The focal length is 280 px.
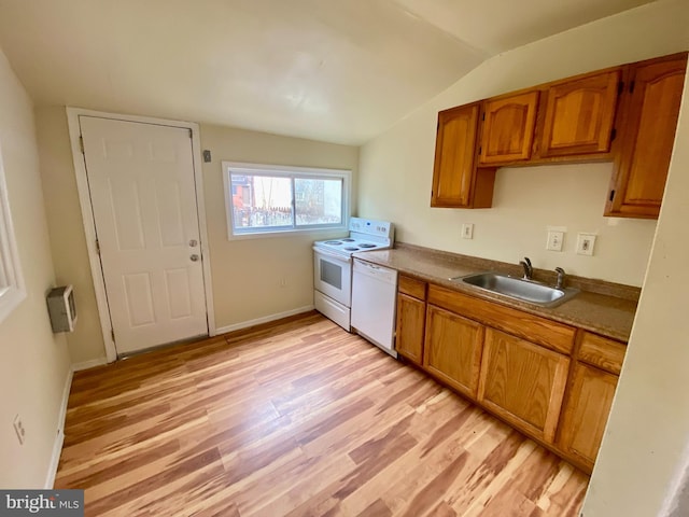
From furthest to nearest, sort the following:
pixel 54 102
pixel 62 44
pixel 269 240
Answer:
pixel 269 240 → pixel 54 102 → pixel 62 44

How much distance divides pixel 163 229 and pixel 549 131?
301 centimetres

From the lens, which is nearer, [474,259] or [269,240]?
[474,259]

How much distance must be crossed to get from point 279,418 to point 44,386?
52.5 inches

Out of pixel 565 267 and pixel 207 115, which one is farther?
pixel 207 115

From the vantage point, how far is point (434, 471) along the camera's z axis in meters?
1.57

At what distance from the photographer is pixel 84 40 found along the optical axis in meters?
1.55

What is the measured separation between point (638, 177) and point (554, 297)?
32.2 inches

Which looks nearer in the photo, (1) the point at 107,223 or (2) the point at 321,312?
(1) the point at 107,223

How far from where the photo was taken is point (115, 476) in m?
1.50

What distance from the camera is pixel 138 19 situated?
148 cm

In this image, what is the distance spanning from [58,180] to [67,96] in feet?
1.97

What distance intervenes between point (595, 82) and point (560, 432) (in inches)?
74.7

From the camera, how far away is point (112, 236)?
93.0 inches

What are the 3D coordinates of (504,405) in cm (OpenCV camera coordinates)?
(102, 94, 181)

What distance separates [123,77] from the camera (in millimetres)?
1856

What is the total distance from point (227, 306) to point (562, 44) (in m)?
3.46

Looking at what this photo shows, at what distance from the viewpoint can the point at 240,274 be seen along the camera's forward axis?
3045mm

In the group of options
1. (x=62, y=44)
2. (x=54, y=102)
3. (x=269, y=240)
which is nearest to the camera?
(x=62, y=44)

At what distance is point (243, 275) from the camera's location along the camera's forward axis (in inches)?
121

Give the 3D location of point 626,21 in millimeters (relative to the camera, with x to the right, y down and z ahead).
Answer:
(1575, -1328, 1595)

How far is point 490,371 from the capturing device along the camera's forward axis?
1.85 metres

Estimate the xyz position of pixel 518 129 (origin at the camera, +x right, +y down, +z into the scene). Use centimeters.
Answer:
(112, -83, 183)
